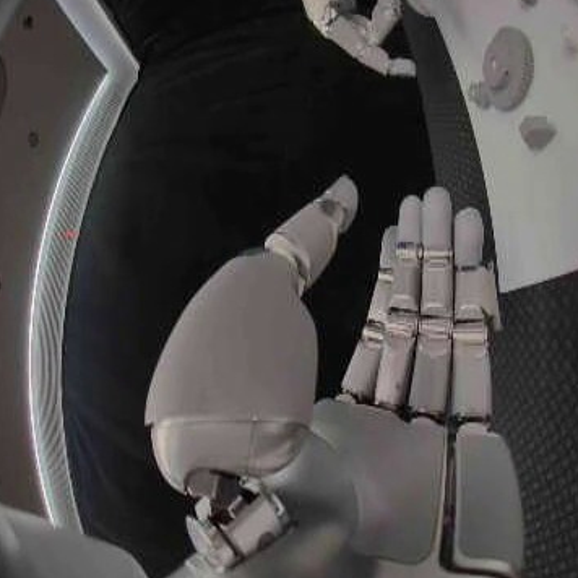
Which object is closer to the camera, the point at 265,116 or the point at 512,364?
the point at 512,364

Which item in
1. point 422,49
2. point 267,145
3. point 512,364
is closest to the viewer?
point 512,364

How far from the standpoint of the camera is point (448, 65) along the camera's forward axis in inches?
7.24

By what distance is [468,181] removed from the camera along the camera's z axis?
181 millimetres

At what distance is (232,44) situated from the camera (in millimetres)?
928

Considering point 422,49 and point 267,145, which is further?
point 267,145

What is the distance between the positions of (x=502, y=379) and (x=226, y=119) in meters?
1.034

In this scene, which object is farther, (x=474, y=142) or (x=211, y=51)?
(x=211, y=51)

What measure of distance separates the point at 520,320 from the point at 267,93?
98.2 centimetres

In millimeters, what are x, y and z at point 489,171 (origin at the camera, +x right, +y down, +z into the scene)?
(187, -90, 138)

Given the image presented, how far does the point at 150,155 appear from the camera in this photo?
86.2 cm

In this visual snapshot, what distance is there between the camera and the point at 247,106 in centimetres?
78.9

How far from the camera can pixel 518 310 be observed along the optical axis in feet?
0.376

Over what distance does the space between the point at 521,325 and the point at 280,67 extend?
1075 mm

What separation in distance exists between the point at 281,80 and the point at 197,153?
0.421 meters

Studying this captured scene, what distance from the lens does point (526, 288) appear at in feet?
0.343

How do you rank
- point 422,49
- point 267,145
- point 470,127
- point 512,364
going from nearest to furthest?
1. point 512,364
2. point 470,127
3. point 422,49
4. point 267,145

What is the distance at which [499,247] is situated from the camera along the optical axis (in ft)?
0.441

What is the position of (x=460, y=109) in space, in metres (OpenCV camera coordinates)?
(0.205, -0.180, 0.179)

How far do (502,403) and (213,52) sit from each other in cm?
158.8

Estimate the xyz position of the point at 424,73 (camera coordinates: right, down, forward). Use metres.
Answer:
(0.232, -0.316, 0.269)

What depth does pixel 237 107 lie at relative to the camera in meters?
0.804

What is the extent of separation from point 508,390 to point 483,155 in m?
0.185
